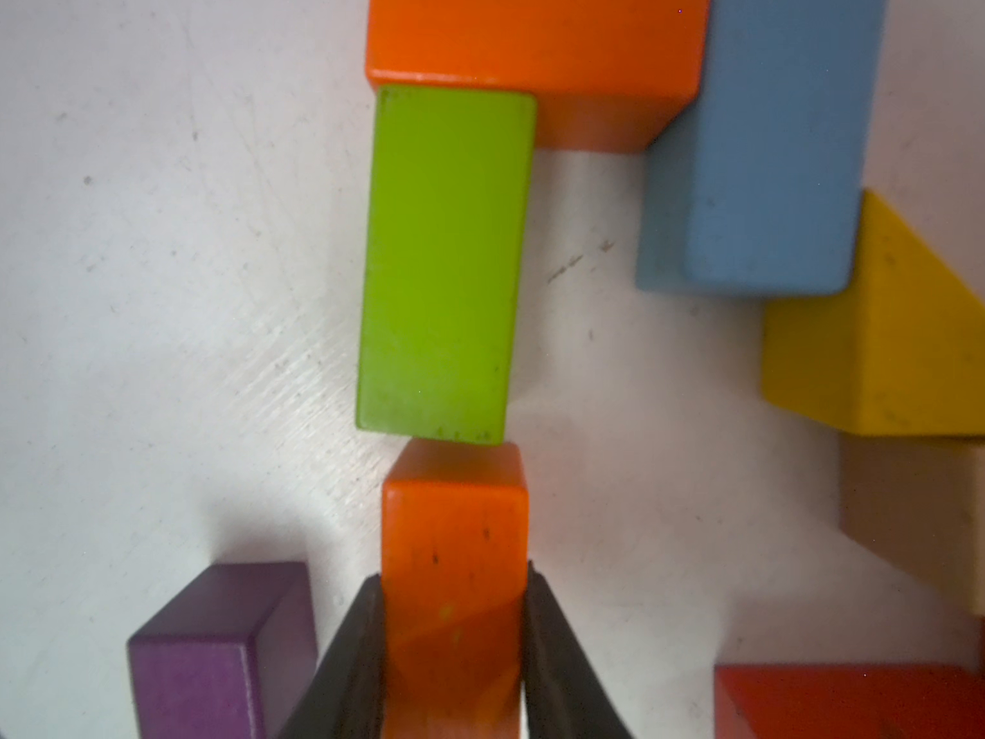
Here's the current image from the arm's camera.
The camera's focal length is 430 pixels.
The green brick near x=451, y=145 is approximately 2.9 cm in width.
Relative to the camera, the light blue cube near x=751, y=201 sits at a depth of 7.9 cm.
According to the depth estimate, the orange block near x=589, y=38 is 7.8 cm from the camera.
